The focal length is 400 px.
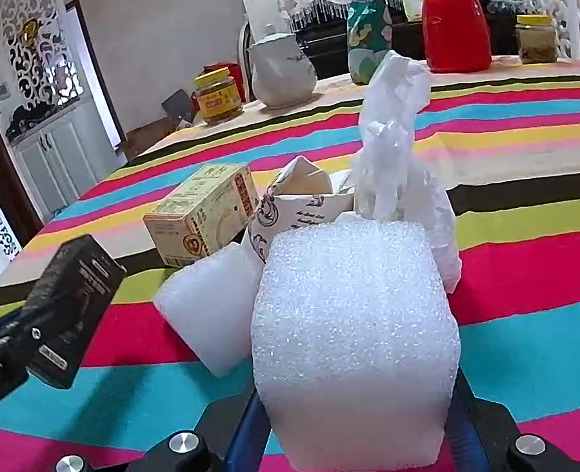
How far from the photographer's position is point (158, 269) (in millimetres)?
344

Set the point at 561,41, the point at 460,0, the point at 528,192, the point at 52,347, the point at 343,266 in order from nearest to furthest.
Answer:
the point at 343,266 < the point at 52,347 < the point at 528,192 < the point at 460,0 < the point at 561,41

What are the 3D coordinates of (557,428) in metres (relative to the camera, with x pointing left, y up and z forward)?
(-0.107, -0.078, 0.121)

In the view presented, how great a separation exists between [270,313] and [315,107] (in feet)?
2.074

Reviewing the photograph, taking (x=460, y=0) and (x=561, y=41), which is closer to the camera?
(x=460, y=0)

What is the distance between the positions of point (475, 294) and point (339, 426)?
139 millimetres

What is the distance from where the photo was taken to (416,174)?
17.7 cm

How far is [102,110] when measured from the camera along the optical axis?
13.005 ft

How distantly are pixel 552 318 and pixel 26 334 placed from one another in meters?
0.265

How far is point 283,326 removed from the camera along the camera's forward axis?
10.2cm

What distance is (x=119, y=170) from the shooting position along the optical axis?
2.485 feet

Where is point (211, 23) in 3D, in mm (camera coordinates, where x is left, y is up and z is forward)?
(794, 1956, 3270)

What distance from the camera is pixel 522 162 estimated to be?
12.52 inches

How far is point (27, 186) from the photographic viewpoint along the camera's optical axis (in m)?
2.948

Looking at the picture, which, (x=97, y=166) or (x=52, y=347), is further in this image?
(x=97, y=166)

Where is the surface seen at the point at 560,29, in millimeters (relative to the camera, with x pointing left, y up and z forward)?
(-1522, 1294, 1726)

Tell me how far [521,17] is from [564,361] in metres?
0.782

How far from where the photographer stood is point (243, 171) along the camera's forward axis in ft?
1.168

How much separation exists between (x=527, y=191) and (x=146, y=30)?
4.075 metres

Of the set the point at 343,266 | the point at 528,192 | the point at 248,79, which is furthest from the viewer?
the point at 248,79

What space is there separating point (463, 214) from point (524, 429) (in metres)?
0.180

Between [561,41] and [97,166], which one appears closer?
[561,41]

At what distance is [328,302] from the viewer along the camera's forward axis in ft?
0.342
